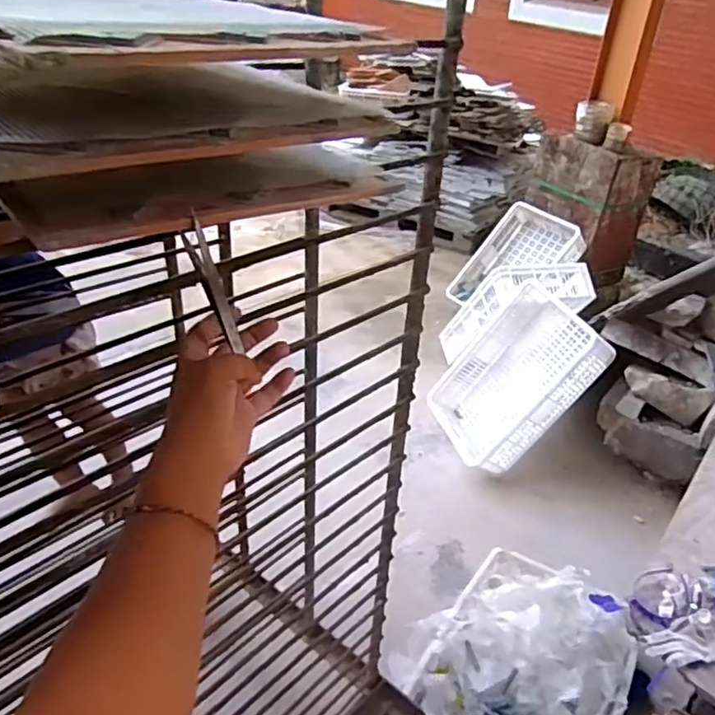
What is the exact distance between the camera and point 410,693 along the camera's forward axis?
1.32m

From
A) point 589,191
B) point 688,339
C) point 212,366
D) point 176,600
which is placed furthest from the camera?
point 589,191

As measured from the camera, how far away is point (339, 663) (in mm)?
1242

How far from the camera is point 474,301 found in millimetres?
2466

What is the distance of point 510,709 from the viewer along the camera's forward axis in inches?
50.46

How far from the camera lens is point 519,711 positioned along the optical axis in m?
1.28

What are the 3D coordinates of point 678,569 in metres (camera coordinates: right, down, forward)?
(0.647, 0.428, 1.195)

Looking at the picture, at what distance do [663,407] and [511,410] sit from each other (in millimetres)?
488

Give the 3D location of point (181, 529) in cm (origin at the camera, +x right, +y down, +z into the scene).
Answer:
(-10.0, 10.1, 37.5)

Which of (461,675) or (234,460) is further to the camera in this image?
(461,675)

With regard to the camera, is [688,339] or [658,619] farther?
[688,339]

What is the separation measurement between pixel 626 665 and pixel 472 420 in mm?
1050

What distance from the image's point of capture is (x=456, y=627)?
4.638 ft

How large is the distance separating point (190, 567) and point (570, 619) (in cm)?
125.6

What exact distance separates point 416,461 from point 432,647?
79.7cm

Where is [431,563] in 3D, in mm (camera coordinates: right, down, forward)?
(216, 591, 1759)

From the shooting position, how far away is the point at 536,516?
205.0 cm

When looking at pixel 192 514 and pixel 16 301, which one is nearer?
pixel 192 514

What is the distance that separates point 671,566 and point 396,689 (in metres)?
0.61

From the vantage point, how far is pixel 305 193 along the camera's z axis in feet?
1.74

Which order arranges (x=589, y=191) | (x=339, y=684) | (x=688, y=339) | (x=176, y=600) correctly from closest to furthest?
(x=176, y=600), (x=339, y=684), (x=688, y=339), (x=589, y=191)

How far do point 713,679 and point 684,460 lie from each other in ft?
3.44

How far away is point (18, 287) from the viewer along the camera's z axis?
1.07 meters
